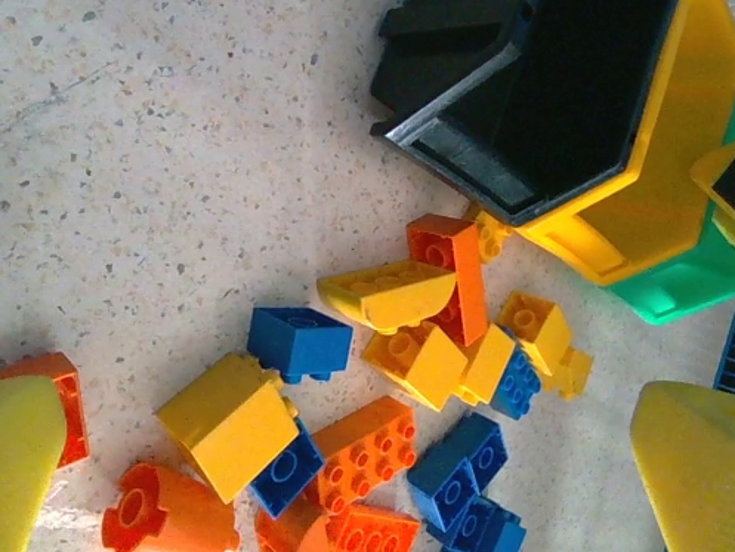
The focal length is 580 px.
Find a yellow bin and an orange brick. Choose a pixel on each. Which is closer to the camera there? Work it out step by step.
Yellow bin: at (641, 219), depth ≈ 36.9 cm
Orange brick: at (364, 447), depth ≈ 27.8 cm
Compare the depths: 27.8 < 36.9
Answer: orange brick
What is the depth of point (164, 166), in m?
0.21
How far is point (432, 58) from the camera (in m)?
0.25
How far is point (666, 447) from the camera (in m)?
0.08
